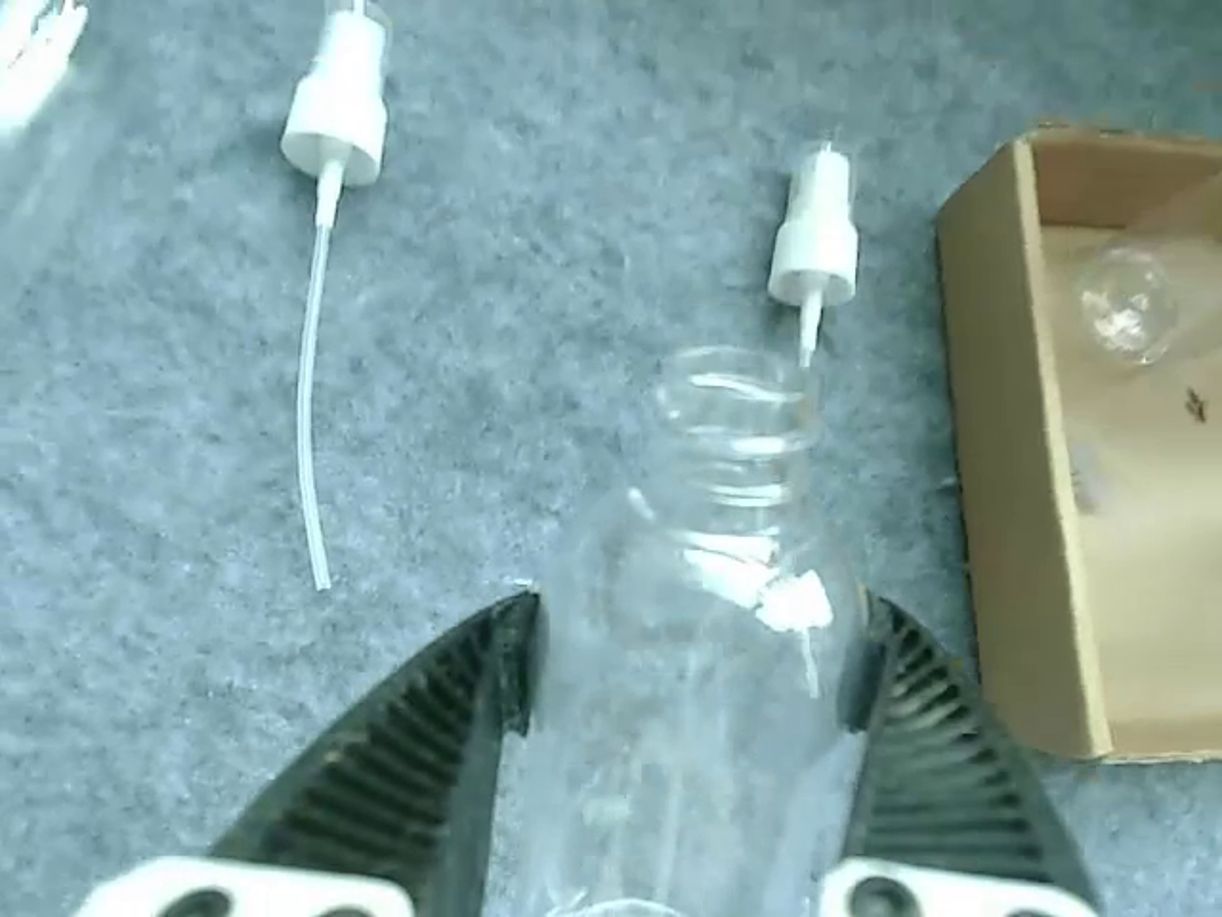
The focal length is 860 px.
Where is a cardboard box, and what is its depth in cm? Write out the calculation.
Position in the image: (991, 383)
Opposite edges: (1079, 127), (1079, 759)
Apparent size = 759 - 127 = 632 px
Physical size: about 15.6 cm
Distance from the camera = focal length * physical size / apparent size = 860 * 15.6 / 632 = 21.2 cm
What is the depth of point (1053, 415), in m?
0.20
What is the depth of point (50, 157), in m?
0.21
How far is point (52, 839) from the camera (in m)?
0.18
